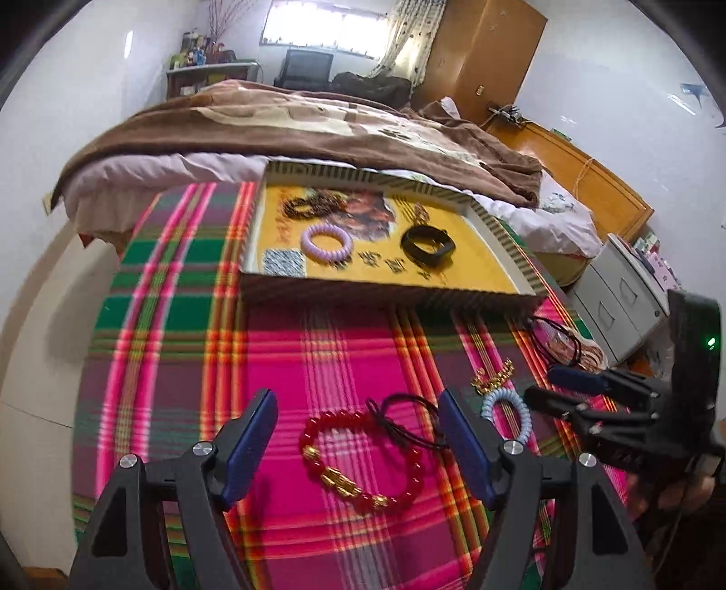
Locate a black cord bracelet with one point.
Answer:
(409, 420)

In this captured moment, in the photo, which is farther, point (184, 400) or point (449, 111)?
point (449, 111)

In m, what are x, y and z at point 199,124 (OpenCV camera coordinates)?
(-0.426, -0.514, 0.519)

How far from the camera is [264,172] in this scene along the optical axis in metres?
0.30

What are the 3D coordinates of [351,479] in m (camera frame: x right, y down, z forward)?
(-0.004, 0.095, 0.145)

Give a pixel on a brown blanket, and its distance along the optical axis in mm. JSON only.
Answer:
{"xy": [295, 131], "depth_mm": 660}

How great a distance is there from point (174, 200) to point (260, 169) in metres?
0.27

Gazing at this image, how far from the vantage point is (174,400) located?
14.4 centimetres

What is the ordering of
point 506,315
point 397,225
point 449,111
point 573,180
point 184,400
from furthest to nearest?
point 449,111, point 573,180, point 397,225, point 506,315, point 184,400

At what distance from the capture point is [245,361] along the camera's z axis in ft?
0.58

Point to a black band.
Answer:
(428, 245)

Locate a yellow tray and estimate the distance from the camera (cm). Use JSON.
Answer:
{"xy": [389, 297], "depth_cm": 22.2}

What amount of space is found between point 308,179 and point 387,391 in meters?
0.30

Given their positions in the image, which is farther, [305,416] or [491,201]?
[491,201]

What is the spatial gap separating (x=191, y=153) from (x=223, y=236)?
0.40 metres

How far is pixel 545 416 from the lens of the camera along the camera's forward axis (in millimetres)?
206

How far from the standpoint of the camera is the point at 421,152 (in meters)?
0.84

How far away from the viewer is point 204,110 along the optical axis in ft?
1.74

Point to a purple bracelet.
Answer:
[326, 243]

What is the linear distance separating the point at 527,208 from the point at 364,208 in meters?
0.81

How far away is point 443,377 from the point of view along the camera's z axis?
0.21 meters

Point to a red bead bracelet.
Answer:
(359,458)

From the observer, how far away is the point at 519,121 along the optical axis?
4.560ft
